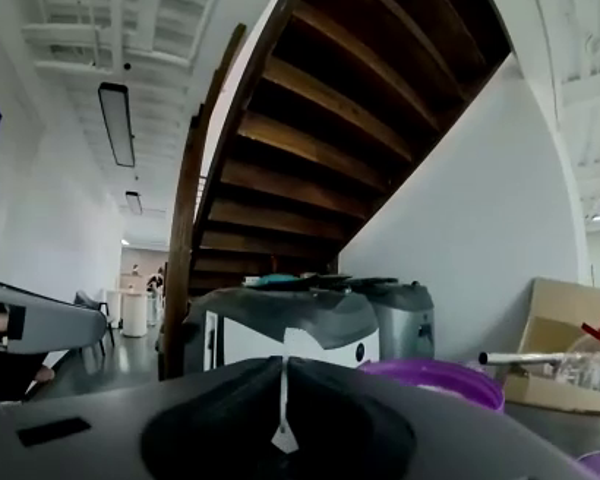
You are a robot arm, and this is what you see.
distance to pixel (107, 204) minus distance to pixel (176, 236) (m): 1.73
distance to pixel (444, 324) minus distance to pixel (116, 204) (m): -2.29
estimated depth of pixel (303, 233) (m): 1.63
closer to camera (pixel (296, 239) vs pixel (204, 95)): pixel (204, 95)
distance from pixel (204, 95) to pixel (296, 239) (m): 1.30
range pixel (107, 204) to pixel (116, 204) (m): 0.47
